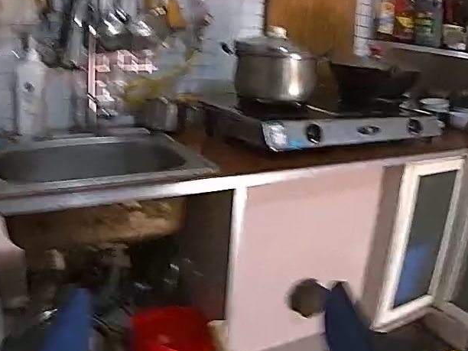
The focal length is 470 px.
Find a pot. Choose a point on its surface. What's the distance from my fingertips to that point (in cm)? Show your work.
Where the fingertips would meet: at (202, 298), depth ≈ 13.1 cm
Pot: at (277, 69), depth ≈ 124.6 cm
Ahead = object depth - fingertip depth = 124.6 - 13.1 = 111.5 cm
Right of the fingertips ≈ 20.1 cm
Down from the fingertips ≈ -32.0 cm
Straight-line distance = √(ahead² + right² + down²) = √(111.5² + 20.1² + (-32.0)²) = 117.7 cm
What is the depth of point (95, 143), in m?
1.26
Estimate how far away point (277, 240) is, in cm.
124.4
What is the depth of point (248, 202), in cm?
114.5
